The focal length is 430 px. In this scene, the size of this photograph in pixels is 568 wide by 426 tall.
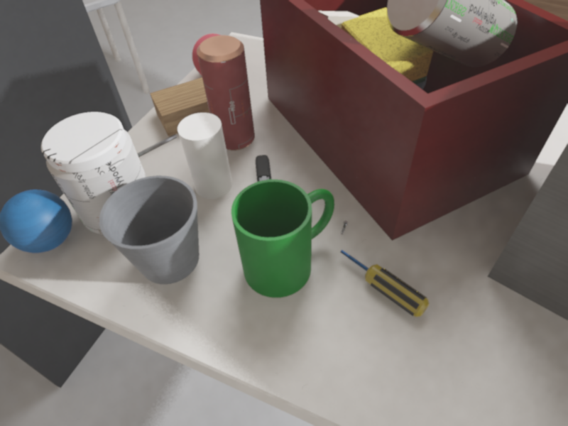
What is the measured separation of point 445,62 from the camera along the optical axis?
1.779 ft

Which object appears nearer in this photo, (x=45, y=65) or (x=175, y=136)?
(x=175, y=136)

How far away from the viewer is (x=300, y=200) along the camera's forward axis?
1.276 ft

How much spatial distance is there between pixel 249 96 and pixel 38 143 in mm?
589

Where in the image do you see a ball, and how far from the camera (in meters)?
(35, 221), 0.421 meters

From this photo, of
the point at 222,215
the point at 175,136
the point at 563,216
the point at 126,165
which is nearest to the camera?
the point at 563,216

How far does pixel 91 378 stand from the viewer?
1182 millimetres

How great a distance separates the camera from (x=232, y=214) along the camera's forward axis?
1.197 feet

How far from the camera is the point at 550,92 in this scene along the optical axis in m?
0.40

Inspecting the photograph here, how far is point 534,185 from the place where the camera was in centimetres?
49.7

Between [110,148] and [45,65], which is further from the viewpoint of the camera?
[45,65]

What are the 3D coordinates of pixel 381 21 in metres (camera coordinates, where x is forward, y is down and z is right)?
(0.455, -0.204, 0.104)

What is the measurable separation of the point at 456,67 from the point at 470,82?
0.21 m

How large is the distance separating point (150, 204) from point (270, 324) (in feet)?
0.56

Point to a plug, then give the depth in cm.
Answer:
(263,167), 51.7 cm

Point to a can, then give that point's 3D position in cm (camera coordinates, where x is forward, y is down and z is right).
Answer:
[228, 88], at (48.4, -14.1, -6.3)

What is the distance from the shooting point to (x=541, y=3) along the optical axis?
32.59 inches

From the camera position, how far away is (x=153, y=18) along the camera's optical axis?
258.4 centimetres

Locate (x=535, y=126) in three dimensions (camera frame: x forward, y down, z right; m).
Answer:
(0.434, -0.088, 0.256)

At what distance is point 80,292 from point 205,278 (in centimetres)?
12.6

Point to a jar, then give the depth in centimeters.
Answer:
[91, 162], 39.8 centimeters
